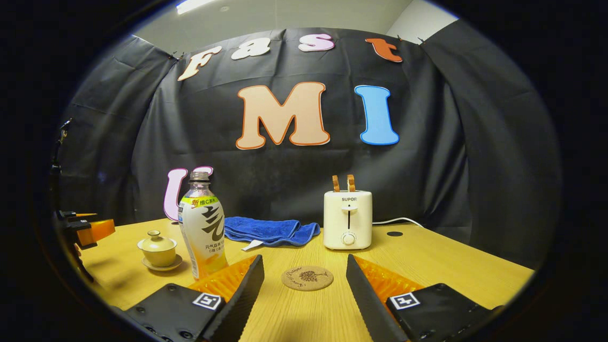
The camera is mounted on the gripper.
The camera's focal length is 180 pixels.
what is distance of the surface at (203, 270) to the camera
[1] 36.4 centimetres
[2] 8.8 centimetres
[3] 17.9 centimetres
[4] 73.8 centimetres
[3] 17.9 centimetres
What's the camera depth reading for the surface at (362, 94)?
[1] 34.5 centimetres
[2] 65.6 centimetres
[2] 65.6 centimetres
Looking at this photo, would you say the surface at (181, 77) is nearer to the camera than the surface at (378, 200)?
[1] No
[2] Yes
[1] No
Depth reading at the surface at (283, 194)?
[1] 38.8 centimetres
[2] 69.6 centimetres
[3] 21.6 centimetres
[2] 69.6 centimetres
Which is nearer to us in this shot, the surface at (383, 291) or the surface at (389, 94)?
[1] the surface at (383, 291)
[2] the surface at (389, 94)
[1] the surface at (383, 291)
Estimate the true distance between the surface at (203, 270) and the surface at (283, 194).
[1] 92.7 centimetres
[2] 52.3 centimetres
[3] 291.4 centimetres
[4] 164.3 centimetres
[2] 52.3 centimetres
